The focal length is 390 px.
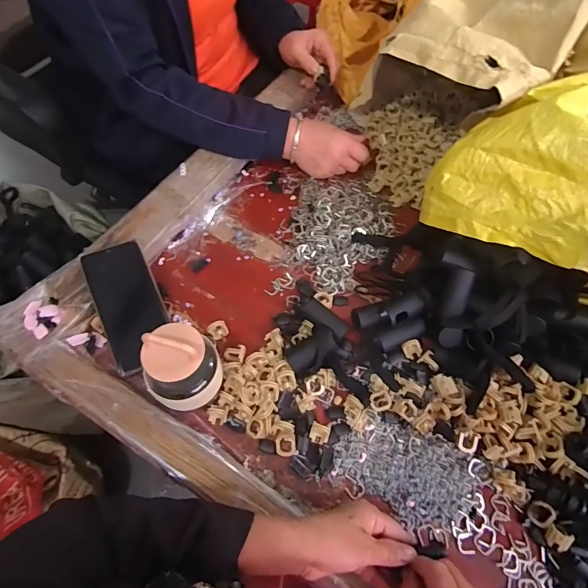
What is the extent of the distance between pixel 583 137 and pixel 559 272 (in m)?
0.144

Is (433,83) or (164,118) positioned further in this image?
(433,83)

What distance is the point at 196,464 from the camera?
16.46 inches

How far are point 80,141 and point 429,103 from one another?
0.641 metres

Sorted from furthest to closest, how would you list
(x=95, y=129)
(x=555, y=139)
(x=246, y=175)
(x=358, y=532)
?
1. (x=95, y=129)
2. (x=246, y=175)
3. (x=555, y=139)
4. (x=358, y=532)

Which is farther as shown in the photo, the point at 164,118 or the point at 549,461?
the point at 164,118

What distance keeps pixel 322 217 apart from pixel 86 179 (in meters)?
0.557

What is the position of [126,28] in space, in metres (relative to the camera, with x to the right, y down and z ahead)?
(-0.223, -0.353, 0.522)

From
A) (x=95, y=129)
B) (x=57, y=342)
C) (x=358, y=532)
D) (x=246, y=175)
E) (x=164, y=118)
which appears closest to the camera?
(x=358, y=532)

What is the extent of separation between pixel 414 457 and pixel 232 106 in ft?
1.720

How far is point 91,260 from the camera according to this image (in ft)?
1.653

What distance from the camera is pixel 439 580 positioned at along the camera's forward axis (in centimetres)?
31.9

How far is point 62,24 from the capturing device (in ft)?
1.857

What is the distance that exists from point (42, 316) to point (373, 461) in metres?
0.436

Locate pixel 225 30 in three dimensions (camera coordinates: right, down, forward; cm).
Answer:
(-12.1, -46.9, 70.0)

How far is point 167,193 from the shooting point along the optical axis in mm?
573

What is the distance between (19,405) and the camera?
2.411ft

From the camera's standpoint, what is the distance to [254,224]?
0.604 m

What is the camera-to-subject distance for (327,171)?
0.614 meters

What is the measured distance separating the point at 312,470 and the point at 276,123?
476 mm

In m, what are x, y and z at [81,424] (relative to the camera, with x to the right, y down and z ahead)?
(-0.546, 0.336, 1.009)

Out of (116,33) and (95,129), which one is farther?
(95,129)

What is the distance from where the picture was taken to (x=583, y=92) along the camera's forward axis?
0.398m
